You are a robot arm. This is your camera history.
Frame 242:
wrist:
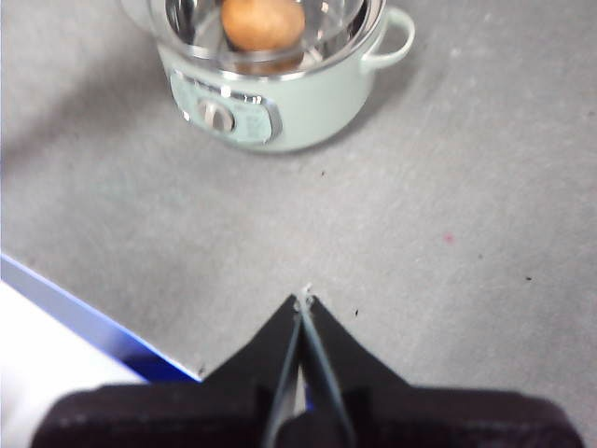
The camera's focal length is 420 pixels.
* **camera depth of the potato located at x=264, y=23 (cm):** 45
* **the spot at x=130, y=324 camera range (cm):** 42
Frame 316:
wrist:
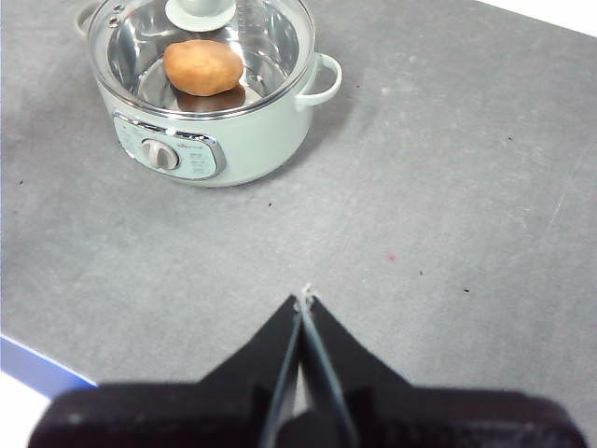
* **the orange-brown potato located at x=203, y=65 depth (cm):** 48
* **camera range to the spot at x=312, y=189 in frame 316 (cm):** 53
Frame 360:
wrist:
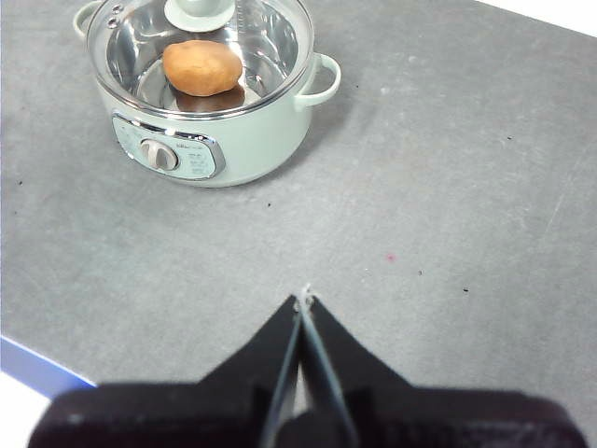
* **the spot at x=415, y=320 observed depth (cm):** 46
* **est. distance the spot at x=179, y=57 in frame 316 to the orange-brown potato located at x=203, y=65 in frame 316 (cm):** 3
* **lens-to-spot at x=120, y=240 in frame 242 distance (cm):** 46
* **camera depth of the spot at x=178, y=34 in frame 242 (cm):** 44
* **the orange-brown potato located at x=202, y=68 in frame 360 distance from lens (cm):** 48
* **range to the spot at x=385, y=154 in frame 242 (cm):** 50
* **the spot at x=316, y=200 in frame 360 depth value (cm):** 52
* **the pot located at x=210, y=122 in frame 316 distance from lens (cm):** 40
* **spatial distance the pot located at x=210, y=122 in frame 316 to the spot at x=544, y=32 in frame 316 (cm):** 61
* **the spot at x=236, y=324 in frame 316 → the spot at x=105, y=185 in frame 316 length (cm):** 24
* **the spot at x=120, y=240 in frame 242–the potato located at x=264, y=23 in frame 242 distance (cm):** 28
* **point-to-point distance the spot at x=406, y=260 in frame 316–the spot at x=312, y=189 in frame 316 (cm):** 14
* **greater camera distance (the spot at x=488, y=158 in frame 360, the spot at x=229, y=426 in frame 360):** spot at x=488, y=158 in frame 360
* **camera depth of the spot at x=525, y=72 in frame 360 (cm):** 65
